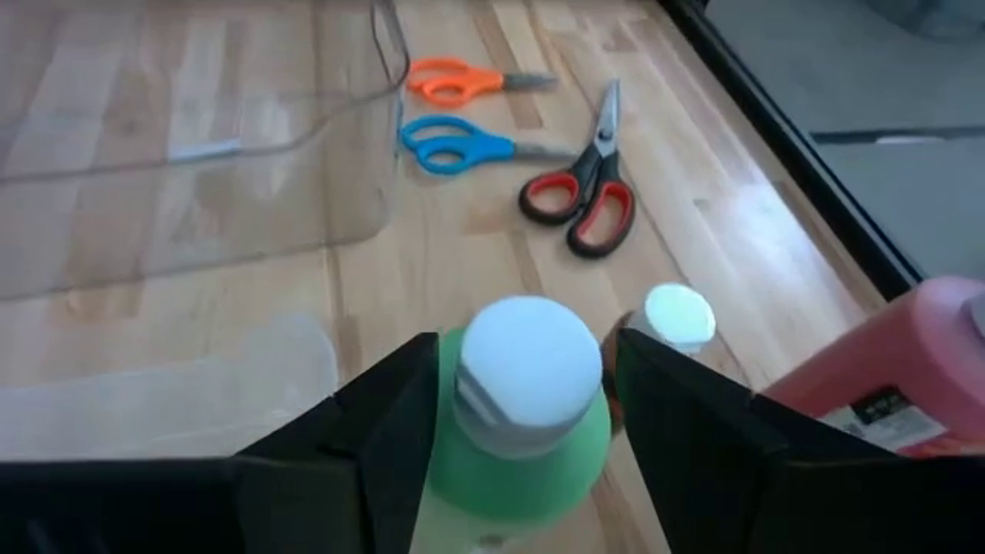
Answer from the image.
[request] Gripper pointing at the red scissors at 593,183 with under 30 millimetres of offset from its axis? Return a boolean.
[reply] false
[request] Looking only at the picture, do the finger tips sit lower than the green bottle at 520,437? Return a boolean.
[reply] false
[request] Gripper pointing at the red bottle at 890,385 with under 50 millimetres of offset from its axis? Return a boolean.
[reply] false
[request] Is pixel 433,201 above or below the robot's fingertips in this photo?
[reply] above
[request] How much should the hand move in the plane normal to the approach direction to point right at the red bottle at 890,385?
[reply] right 4.5 inches, down 1.2 inches
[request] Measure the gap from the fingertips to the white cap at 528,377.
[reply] 0.7 inches
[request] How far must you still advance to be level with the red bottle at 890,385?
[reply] 1.5 inches
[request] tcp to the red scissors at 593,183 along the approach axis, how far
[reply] 10.0 inches
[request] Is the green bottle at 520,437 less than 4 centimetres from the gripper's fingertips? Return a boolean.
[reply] true
